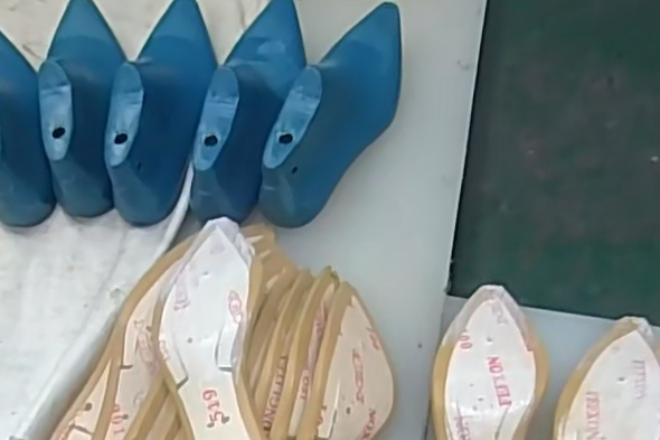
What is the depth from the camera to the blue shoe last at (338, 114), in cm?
63.0
